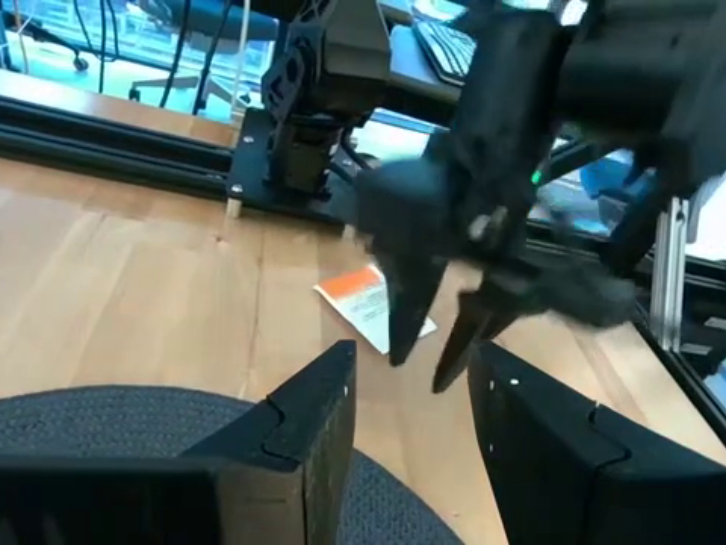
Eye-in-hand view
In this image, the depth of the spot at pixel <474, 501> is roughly 28 centimetres.
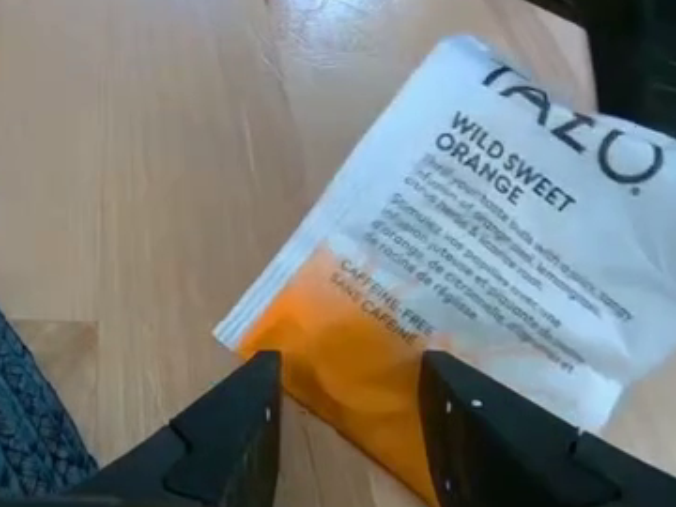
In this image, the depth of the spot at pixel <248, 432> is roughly 7 centimetres.
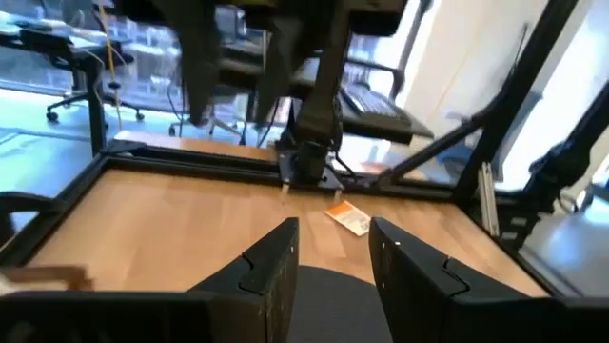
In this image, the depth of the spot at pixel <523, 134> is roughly 251 centimetres.
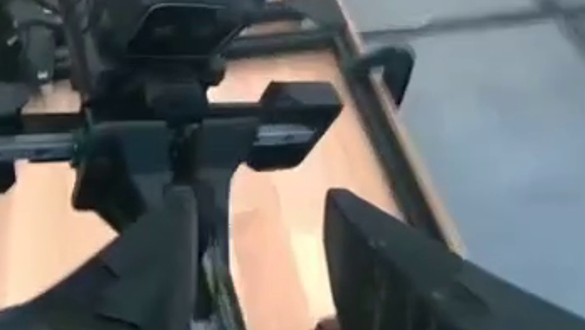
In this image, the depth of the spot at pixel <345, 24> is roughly 61 centimetres.
